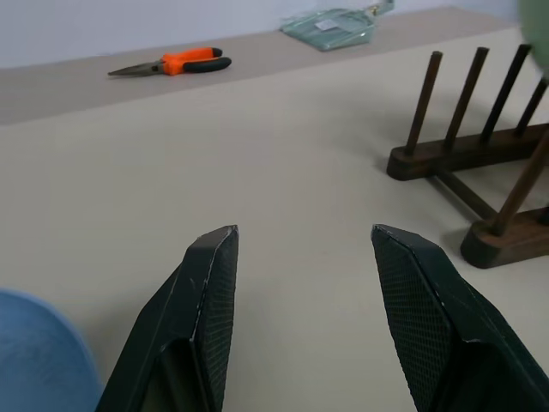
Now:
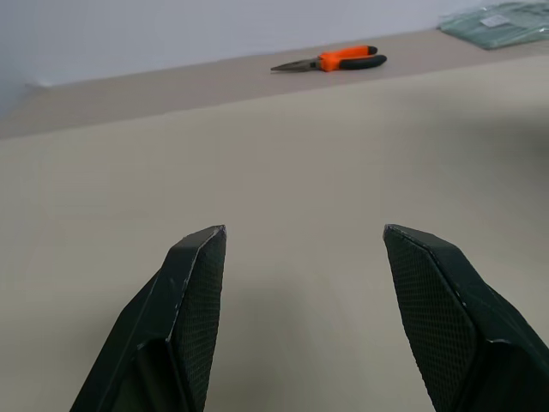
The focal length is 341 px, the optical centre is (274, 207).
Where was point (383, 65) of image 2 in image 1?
[228, 68]
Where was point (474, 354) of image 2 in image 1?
on the gripper
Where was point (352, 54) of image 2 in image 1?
[196, 56]
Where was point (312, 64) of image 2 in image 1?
[154, 68]
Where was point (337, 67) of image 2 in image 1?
[181, 70]
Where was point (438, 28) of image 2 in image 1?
[281, 30]
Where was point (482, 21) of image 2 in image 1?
[316, 24]
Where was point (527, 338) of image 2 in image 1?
on the gripper
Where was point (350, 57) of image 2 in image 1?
[194, 60]
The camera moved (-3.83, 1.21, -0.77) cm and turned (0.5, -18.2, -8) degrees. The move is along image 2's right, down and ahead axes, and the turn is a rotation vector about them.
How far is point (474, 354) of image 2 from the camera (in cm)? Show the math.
Match in image 1: it moves with the camera, so can't triangulate
Depth ≈ 5.9 cm
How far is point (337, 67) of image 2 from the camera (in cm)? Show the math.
Match in image 1: (181, 70)
Lens distortion: small
Corrected for the turn = (181, 70) rotated by (-0.5, 18.2, 8) degrees = (310, 73)
Disparity in x = 310 − 337 = -27 px
Pixels from centre = 310 − 274 = 36 px
Depth = (focal length × move right − pixels from centre × move ahead) ÷ disparity = (341 × (-3.83) − 36 × (-0.77)) ÷ (-27) = (-1306.03 − (-27.72)) ÷ (-27) = -1278.31 ÷ (-27) = 47.3 cm
